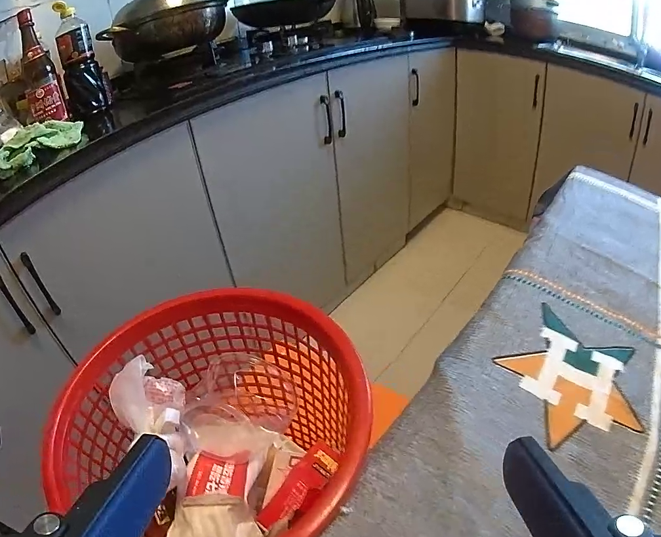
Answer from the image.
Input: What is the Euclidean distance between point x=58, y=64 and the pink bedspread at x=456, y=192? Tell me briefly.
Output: I don't see the pink bedspread anywhere in the frame.
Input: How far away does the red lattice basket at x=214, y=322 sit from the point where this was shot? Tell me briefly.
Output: Measured from the camera, the red lattice basket at x=214, y=322 is 30.2 cm away.
